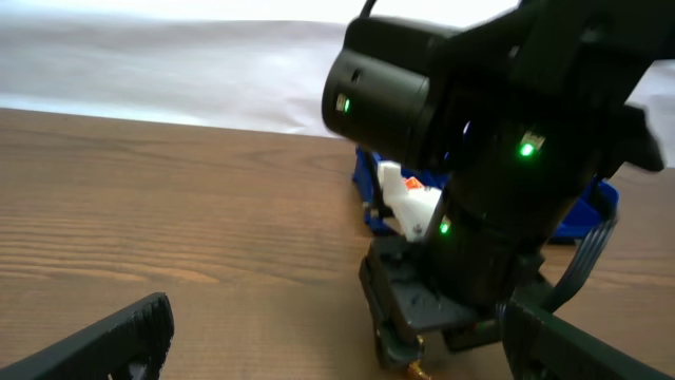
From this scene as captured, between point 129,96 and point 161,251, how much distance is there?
1.164 ft

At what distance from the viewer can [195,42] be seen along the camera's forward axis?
0.522m

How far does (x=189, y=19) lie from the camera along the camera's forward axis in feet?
1.656

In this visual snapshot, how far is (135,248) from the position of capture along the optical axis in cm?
33.2

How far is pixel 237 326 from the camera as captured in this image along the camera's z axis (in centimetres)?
27.5

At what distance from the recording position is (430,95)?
0.148 metres

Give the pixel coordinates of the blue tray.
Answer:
[591,211]

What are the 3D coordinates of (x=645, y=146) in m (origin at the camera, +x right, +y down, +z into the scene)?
(0.118, -0.017, 0.126)

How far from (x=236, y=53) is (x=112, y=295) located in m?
0.392

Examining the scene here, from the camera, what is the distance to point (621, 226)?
493mm

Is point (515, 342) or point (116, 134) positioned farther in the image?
point (116, 134)

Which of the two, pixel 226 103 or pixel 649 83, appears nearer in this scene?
pixel 226 103

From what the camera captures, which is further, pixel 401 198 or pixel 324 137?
pixel 324 137

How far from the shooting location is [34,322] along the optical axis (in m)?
0.254

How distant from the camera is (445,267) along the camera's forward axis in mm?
179

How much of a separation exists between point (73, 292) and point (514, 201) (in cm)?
33.1

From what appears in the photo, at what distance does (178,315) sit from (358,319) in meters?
0.149

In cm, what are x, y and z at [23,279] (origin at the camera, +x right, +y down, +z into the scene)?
(-25.7, 7.4, 28.5)
